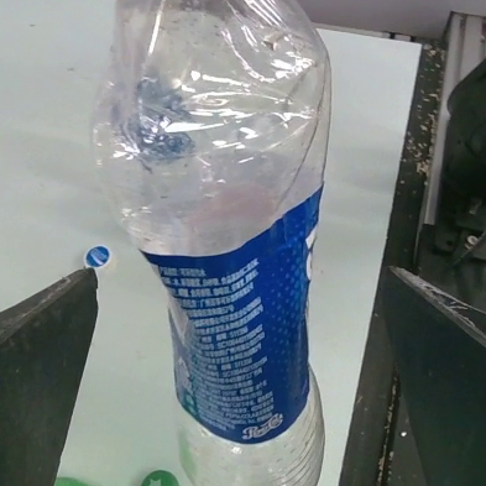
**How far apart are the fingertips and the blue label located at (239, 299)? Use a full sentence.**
The blue label located at (239, 299) sits 19 mm from the gripper's fingertips.

